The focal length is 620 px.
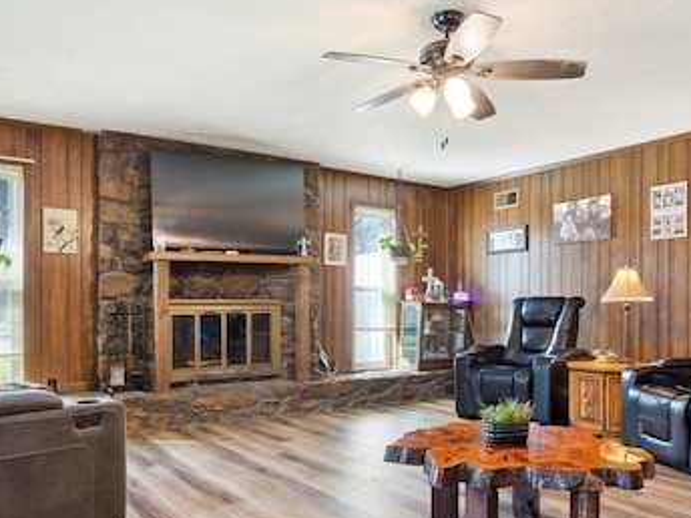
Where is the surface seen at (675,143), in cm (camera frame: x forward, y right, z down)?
(528, 277, -95)

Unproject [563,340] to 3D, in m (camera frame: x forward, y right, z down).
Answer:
(5.27, 1.88, 0.71)

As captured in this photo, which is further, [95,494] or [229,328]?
[229,328]

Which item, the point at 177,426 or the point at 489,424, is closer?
the point at 489,424

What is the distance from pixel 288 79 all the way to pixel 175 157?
1851 mm

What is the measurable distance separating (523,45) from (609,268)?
301 cm

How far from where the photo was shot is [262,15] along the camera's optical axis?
124 inches

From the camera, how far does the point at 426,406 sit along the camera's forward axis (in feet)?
20.0

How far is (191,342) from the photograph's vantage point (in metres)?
5.39

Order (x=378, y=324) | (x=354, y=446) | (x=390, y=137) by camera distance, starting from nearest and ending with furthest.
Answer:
(x=354, y=446), (x=390, y=137), (x=378, y=324)

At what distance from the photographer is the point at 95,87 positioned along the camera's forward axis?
4212mm

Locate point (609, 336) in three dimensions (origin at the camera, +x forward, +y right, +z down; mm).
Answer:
(5740, 2480, 739)

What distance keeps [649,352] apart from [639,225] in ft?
3.69

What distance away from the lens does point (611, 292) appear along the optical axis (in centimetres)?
488

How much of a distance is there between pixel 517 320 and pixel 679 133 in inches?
80.6

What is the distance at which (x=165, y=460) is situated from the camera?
396cm

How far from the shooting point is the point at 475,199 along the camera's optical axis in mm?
7221

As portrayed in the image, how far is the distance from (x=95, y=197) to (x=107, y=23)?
7.59 feet

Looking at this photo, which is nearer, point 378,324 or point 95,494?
point 95,494

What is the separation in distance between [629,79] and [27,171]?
4430mm

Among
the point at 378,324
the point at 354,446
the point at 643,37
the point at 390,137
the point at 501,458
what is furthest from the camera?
the point at 378,324

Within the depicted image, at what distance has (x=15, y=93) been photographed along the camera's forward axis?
14.2ft

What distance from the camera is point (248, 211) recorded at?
5.76m
